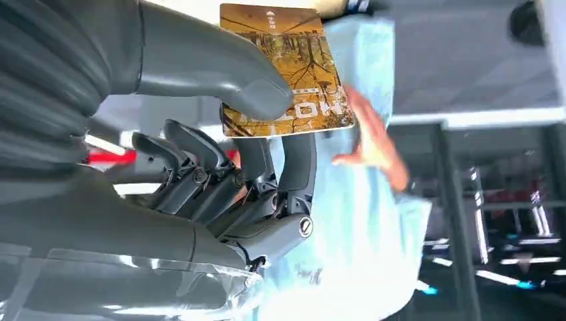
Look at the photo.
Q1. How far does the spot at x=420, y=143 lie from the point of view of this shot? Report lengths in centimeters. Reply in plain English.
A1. The distance from the camera to the spot at x=420, y=143 is 412.6cm.

